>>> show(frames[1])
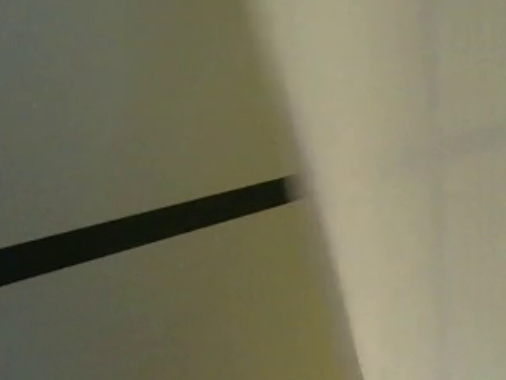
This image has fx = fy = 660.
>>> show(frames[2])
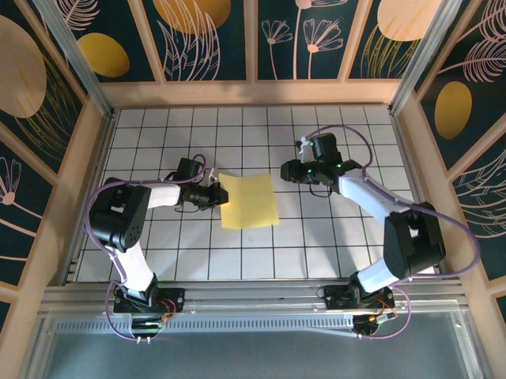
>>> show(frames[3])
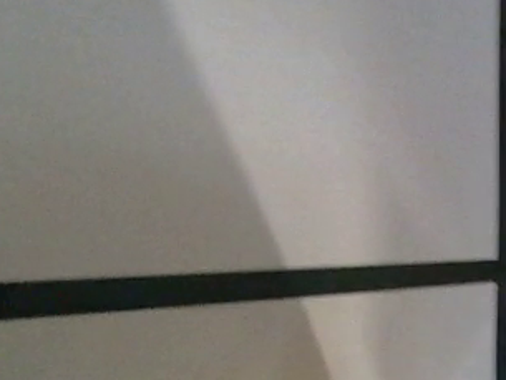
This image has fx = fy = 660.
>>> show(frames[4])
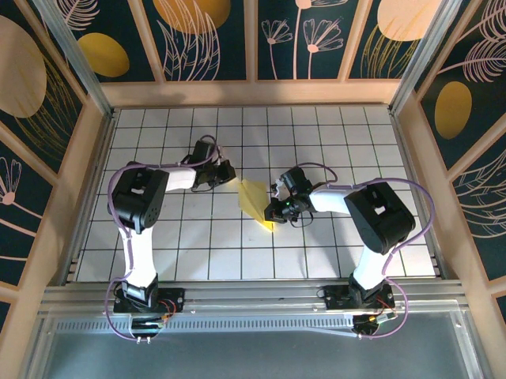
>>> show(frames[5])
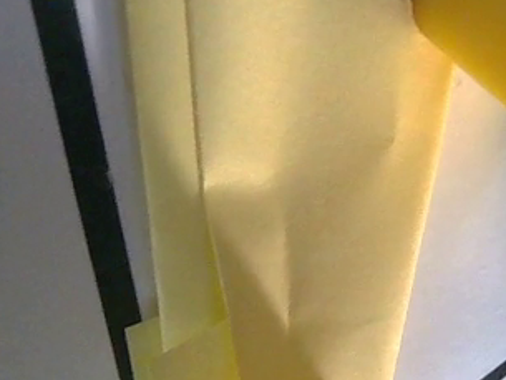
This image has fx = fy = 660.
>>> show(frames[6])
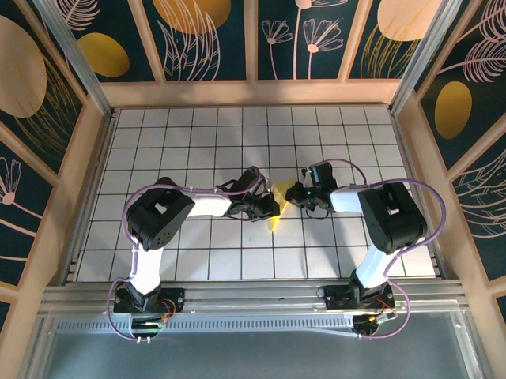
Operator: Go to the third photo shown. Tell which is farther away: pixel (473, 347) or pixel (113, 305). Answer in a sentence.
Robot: Of pixel (473, 347) and pixel (113, 305), the one farther from the camera is pixel (473, 347).
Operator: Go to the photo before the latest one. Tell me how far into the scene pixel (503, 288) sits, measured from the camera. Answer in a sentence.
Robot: The distance from the camera to pixel (503, 288) comes out to 121 mm.
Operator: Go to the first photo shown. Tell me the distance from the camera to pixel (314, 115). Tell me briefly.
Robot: Pixel (314, 115) has a depth from the camera of 99 mm.
